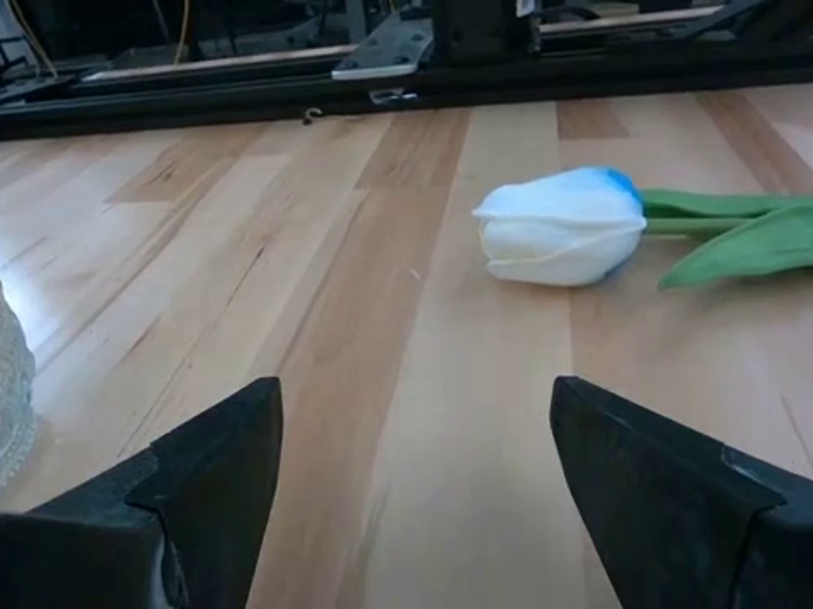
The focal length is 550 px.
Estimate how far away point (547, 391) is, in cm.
13.4
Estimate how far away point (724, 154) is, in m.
0.22
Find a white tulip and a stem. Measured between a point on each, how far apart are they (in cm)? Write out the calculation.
White tulip: pixel (561, 220), depth ≈ 14.8 cm
Stem: pixel (659, 225), depth ≈ 17.0 cm
Offset across the image ≈ 3.9 cm
Depth offset = 17.0 - 14.8 = 2.2 cm
Straight-line distance = √(offset across the image² + depth offset²) = √(3.9² + 2.2²) = 4.5 cm
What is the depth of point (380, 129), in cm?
29.8
